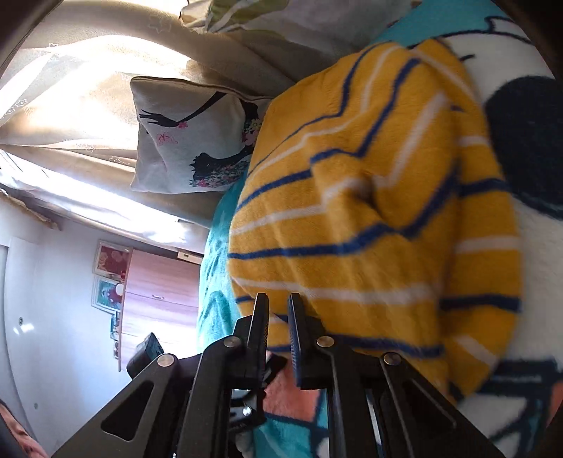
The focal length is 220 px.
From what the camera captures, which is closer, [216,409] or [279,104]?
[216,409]

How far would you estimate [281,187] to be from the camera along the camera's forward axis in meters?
0.14

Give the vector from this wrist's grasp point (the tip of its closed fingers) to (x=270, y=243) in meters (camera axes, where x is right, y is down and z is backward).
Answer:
(-0.006, -0.036, -0.013)

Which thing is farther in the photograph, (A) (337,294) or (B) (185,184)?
(B) (185,184)

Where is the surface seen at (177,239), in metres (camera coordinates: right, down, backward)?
(-0.597, -0.014, -1.180)

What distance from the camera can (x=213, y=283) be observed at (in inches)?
19.32

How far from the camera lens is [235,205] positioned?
1.564ft

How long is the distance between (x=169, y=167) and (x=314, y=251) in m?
0.38

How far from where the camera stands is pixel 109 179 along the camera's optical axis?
0.54 metres

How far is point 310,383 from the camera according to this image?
6.3 centimetres

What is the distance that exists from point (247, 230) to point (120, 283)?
7.527 feet

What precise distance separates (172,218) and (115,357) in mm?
1810

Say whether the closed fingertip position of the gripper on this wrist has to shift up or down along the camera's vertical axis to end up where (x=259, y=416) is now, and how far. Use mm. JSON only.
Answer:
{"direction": "down", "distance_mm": 98}

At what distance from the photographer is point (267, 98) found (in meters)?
0.32

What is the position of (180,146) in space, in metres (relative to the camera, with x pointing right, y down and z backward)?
(-0.167, -0.163, -0.315)

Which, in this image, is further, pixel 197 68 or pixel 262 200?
pixel 197 68

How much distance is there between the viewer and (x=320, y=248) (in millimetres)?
110

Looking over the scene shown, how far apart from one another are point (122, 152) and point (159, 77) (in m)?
0.41

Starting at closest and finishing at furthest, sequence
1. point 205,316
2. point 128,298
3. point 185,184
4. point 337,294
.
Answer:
point 337,294, point 185,184, point 205,316, point 128,298

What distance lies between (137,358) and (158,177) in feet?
1.31

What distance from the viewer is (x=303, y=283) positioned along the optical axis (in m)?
0.12

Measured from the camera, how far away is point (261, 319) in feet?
0.32

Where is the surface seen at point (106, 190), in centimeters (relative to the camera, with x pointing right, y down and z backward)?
(-59.0, -17.7, -55.1)

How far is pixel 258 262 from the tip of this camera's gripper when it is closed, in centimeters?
3.4

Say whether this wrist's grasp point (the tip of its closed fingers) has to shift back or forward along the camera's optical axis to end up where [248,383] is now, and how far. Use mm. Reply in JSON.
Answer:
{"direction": "back", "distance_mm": 65}

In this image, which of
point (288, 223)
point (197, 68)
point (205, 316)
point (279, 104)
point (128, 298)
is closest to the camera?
point (288, 223)

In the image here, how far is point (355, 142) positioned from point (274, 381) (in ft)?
0.68
